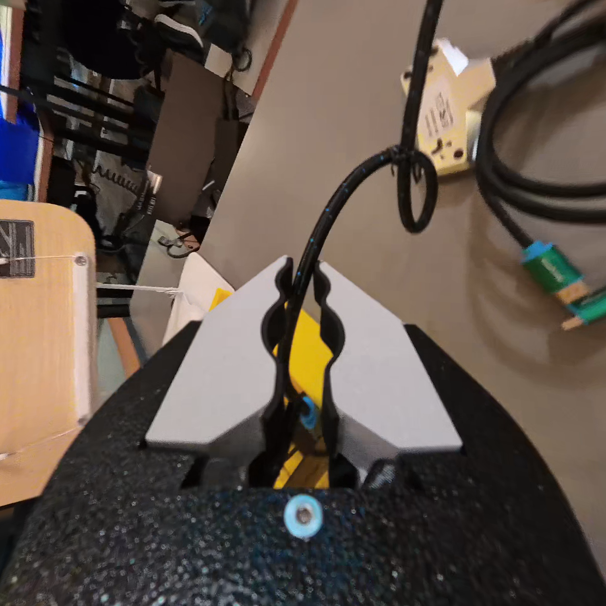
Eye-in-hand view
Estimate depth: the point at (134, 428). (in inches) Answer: The camera is 2.6 in from the point at (134, 428).
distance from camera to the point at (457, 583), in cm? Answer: The camera is 4.5 cm from the point at (457, 583).
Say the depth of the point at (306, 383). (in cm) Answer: The depth is 32.0 cm.
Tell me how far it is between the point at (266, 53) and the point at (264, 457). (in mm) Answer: I get 465 mm.
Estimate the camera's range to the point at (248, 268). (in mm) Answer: The depth is 429 mm.
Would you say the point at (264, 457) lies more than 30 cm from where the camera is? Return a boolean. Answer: false
